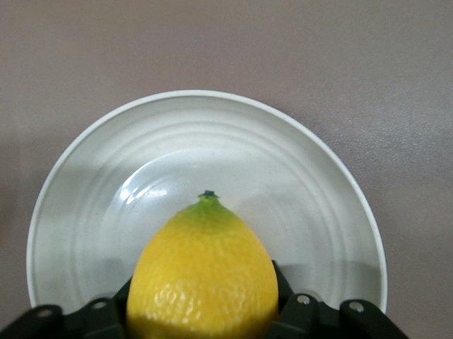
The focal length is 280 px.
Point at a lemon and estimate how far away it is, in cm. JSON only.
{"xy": [203, 282], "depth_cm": 10.0}
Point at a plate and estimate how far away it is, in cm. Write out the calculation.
Pixel: (142, 162)
Endpoints: (37, 202), (365, 200)
Apparent size = √((365 - 37)² + (202 - 200)²) = 328 px
Real size ≈ 17.9 cm
Depth = focal length × real size / apparent size = 280 × 17.9 / 328 = 15.3 cm
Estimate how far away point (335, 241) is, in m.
0.147
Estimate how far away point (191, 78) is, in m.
0.169
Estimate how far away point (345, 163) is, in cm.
15.7
